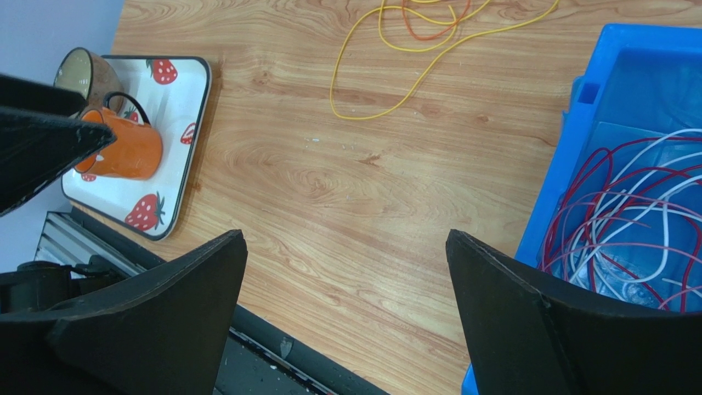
Q1. How far left or right should I steer the arm to line up with the blue bin at pixel column 577, row 124? Measure in centimeters. Return JSON. Positive means left.
A1. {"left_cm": -11.7}

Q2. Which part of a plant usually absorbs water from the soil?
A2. The roots

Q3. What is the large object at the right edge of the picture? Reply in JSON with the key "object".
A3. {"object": "blue bin"}

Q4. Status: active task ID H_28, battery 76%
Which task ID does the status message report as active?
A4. H_28

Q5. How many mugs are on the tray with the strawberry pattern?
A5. There are two mugs on the tray.

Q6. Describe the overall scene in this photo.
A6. A dark gripper reaches over a wood-grain surface. To the left is a white strawberry-patterned tray holding mugs, and to the right is a blue bin with red, white and pink cords in it. Loose yellow and orange cords lie near the top.

Q7. What distance separates the blue bin at pixel column 577, row 124 from the camera? Measure in centimeters. Return JSON.
A7. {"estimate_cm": 17.7}

